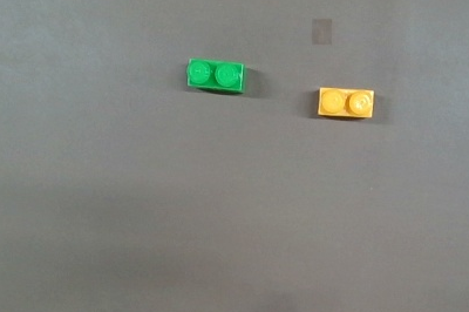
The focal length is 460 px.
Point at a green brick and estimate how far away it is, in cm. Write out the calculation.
Position in the image: (210, 75)
Endpoints: (186, 73), (244, 78)
Size in the image = sqrt((244 - 186)**2 + (78 - 73)**2) = 58 px
Actual size ~ 6.5 cm
Distance from the camera = focal length * actual size / size in the image = 460 * 6.5 / 58 = 51.6 cm
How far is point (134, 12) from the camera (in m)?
0.55
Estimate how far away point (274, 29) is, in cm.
54.7
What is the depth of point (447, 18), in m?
0.54
